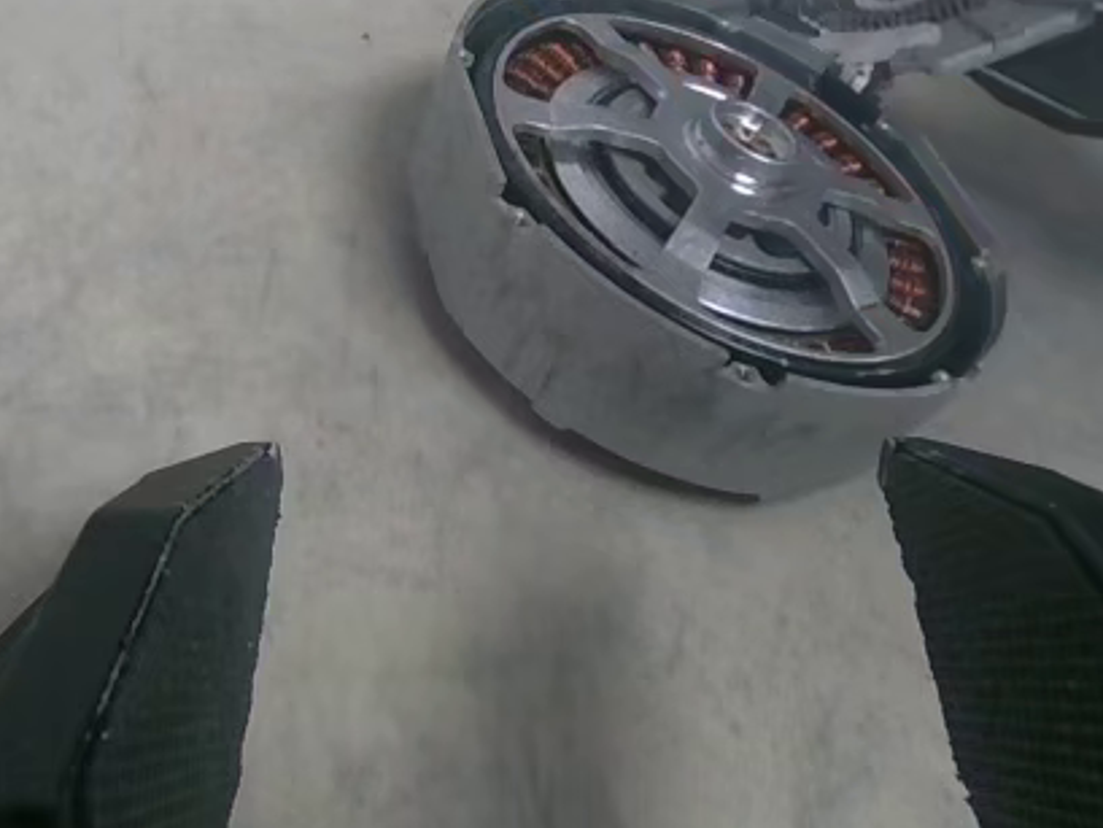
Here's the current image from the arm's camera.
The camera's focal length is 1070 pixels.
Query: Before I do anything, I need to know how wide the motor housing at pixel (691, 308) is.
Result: Roughly 86 millimetres
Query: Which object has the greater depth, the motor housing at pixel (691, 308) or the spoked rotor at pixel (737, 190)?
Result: The spoked rotor
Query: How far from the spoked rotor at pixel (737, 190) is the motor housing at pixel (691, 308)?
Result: Roughly 31 millimetres
